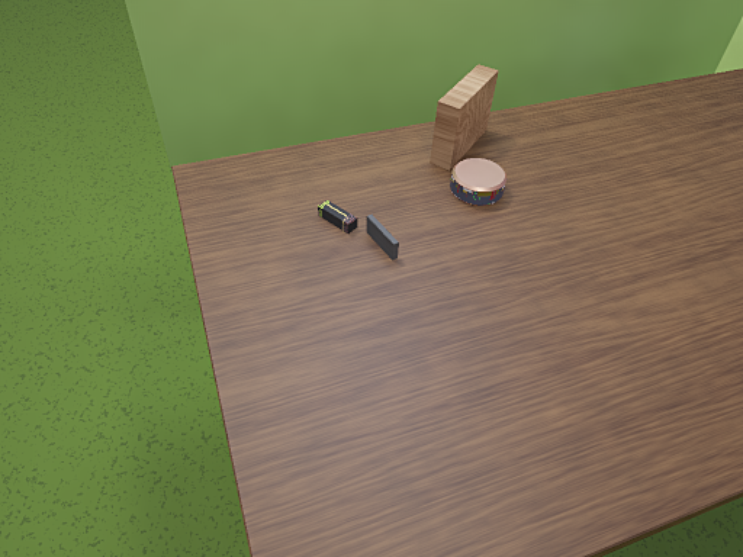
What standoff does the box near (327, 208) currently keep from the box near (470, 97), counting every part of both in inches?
8 inches
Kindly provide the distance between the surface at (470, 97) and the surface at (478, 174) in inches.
5 inches
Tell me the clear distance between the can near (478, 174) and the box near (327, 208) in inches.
7 inches
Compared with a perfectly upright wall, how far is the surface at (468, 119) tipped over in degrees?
0°
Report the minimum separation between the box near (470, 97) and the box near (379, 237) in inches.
8 inches
